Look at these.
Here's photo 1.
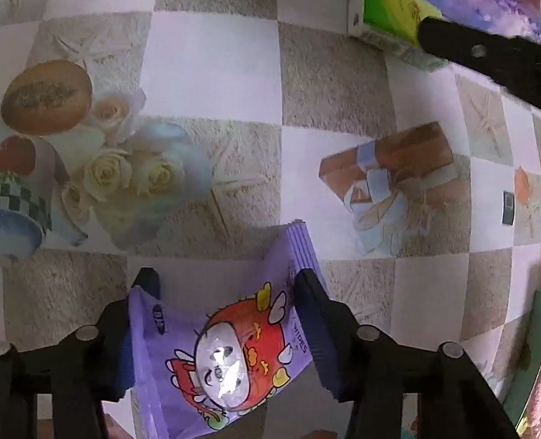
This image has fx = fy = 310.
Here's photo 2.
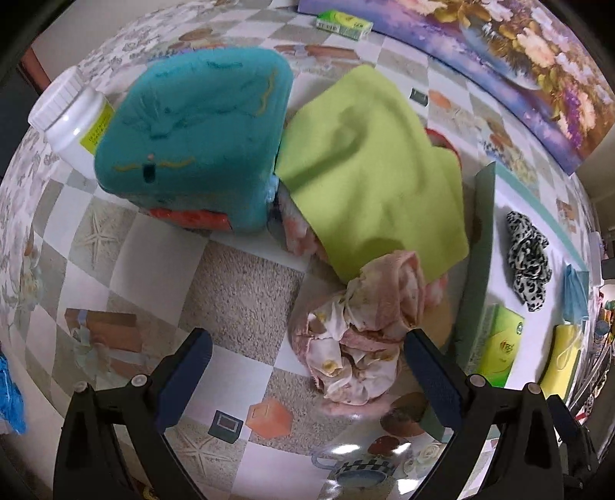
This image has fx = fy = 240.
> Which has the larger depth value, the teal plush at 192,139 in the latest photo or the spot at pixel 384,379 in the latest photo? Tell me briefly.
The spot at pixel 384,379 in the latest photo is further away.
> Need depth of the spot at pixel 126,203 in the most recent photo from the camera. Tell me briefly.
I'd say 5.6 in.
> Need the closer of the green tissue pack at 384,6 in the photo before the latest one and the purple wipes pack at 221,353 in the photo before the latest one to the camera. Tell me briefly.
I'd say the purple wipes pack.
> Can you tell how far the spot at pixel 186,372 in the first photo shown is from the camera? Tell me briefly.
Roughly 3.3 in.
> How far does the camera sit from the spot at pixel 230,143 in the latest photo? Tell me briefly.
That's 2.6 in.
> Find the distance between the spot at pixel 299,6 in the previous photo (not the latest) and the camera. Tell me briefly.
Maybe 5.6 in.
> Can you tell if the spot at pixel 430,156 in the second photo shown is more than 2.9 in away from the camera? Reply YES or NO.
YES
